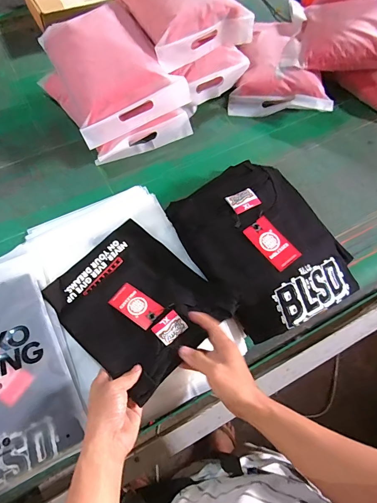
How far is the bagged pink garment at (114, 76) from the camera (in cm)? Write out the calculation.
Opposite edges: (89, 11), (143, 126)
Physical span ≈ 27.3 cm
Span in the image = √((143 - 89)² + (126 - 11)²) = 127 px
Focal length ≈ 330 px
Distance = focal length × physical span / span in the image = 330 × 27.3 / 127 = 70.9 cm
